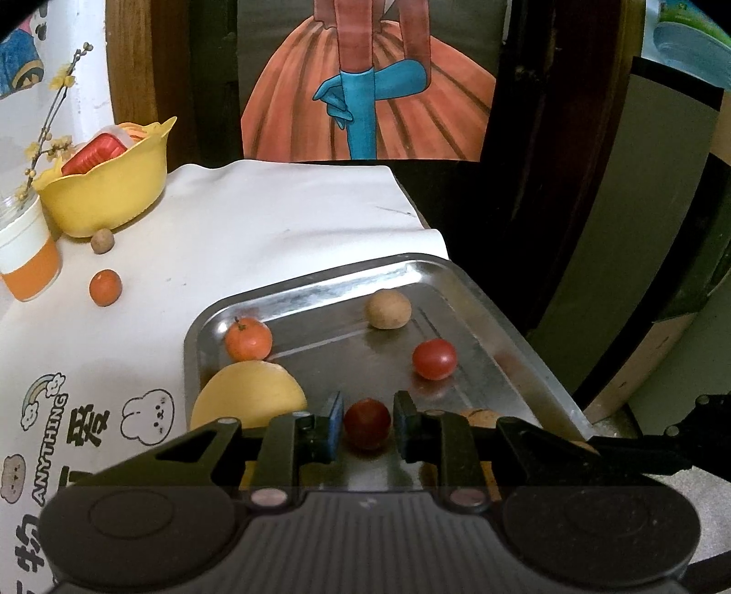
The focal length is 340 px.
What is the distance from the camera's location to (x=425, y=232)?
30.8 cm

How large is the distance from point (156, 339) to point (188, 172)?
0.342 m

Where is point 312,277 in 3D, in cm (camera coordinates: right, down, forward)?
(-4.0, -2.9, 24.3)

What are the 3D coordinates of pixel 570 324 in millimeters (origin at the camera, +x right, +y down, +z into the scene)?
(497, 18, 729)

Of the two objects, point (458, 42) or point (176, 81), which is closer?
point (176, 81)

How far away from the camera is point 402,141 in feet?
2.371

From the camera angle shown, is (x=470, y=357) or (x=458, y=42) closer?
(x=470, y=357)

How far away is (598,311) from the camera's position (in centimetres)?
63.1

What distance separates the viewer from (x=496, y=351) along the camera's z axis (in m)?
0.207

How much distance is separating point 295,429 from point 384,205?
0.325m

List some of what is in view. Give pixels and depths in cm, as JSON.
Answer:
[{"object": "metal tray", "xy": [526, 347], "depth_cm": 19.8}]

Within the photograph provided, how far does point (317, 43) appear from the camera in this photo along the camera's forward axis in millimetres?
515

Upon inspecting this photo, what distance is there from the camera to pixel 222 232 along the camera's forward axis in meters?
0.318

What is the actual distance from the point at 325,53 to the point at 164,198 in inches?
17.78

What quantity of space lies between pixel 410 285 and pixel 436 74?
645 mm

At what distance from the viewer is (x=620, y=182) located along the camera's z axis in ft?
1.636

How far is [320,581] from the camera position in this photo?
38mm

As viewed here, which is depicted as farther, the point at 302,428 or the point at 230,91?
the point at 230,91
